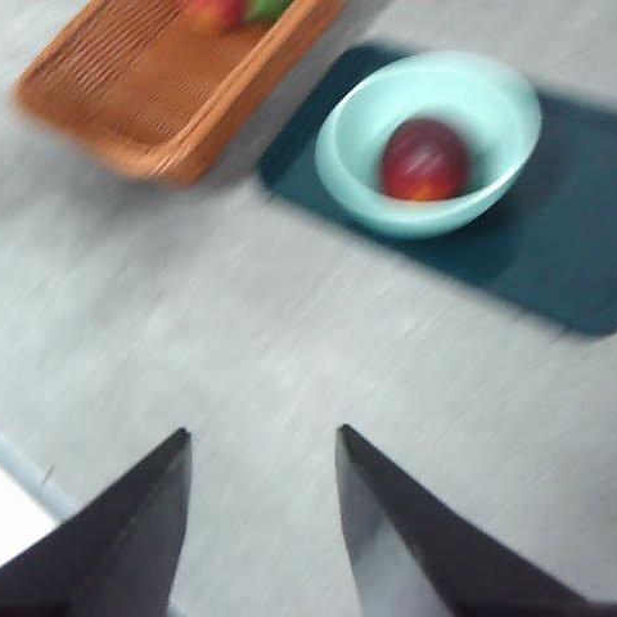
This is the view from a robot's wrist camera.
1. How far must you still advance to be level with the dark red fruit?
245 millimetres
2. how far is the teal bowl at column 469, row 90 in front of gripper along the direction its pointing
290 millimetres
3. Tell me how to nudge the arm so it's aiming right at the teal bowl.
Right by 132 millimetres / up by 66 millimetres
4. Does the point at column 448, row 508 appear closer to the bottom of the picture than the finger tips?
Yes
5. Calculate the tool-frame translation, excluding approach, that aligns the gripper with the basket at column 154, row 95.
Left by 92 millimetres / up by 60 millimetres
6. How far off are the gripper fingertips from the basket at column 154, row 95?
449 millimetres
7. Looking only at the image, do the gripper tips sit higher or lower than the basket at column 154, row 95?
Lower
